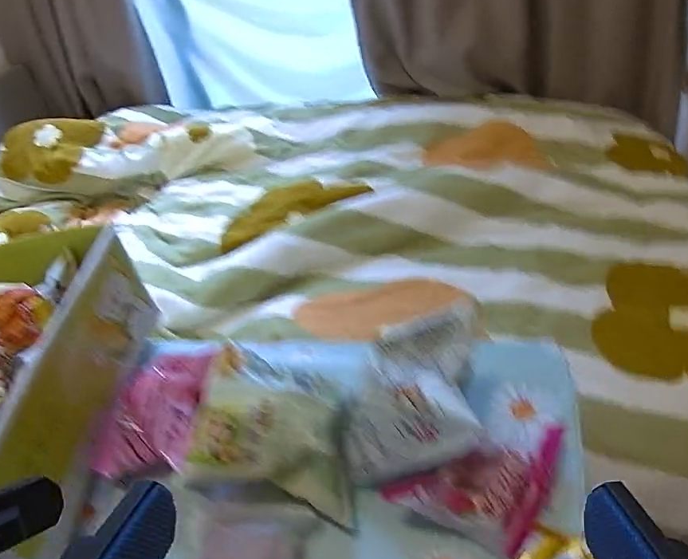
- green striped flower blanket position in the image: (455, 251)
